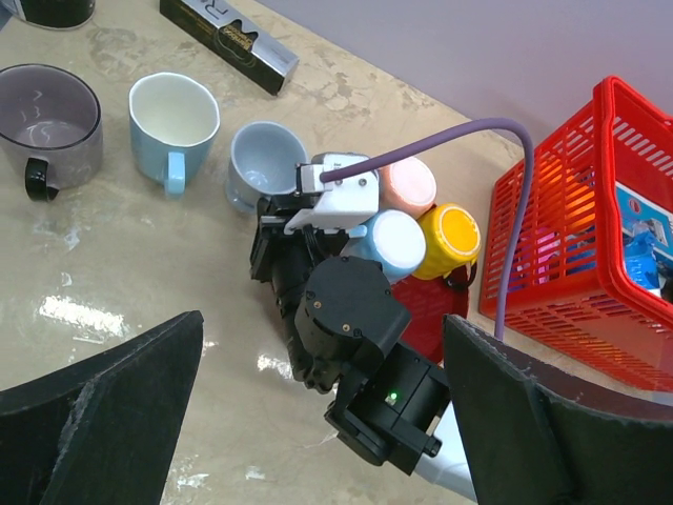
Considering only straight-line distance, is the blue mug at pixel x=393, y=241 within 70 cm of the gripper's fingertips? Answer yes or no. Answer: yes
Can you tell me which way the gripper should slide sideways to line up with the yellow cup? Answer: right
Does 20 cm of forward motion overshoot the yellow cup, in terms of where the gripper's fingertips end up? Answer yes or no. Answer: no
